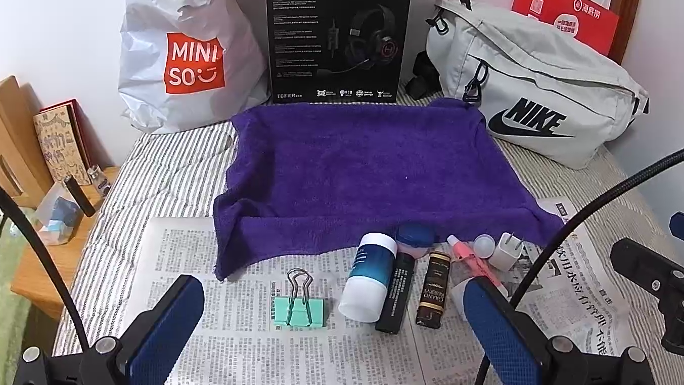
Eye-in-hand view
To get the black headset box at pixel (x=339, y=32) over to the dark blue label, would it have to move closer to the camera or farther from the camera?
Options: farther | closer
closer
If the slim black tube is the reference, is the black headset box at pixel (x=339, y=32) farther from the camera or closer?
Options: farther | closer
farther
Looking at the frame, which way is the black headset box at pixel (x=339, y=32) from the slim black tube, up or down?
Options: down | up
up
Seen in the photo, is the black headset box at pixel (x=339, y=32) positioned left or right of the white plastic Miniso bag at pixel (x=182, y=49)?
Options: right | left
right
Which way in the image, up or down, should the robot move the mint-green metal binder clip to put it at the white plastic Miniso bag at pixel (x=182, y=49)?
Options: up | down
up
